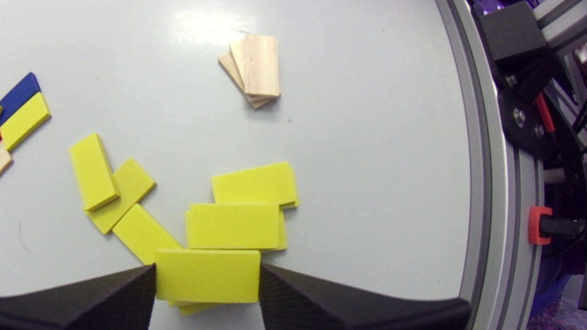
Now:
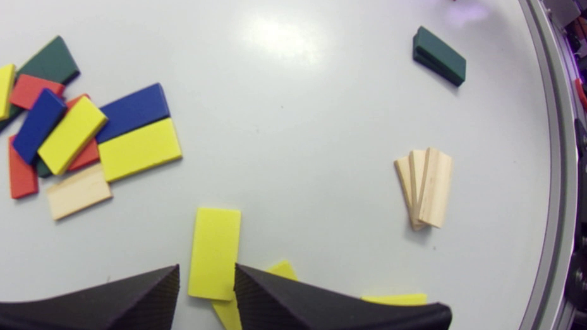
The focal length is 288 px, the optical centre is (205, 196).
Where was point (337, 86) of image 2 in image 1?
[157, 25]
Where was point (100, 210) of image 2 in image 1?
[8, 174]
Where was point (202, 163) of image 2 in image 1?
[64, 114]
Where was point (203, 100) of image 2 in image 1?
[60, 72]
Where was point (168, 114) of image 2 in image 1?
[38, 89]
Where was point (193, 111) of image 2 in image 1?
[55, 82]
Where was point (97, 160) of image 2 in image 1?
[0, 138]
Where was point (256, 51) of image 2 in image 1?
[94, 25]
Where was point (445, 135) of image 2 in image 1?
[275, 26]
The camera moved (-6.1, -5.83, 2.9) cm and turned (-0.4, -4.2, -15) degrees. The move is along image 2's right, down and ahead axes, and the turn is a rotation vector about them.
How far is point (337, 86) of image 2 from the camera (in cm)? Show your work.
In image 1: (157, 25)
Lens distortion: too large to triangulate
Estimated depth ≈ 13.7 cm
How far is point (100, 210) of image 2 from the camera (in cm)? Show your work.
In image 1: (8, 174)
Lens distortion: too large to triangulate
Estimated depth ≈ 14.7 cm
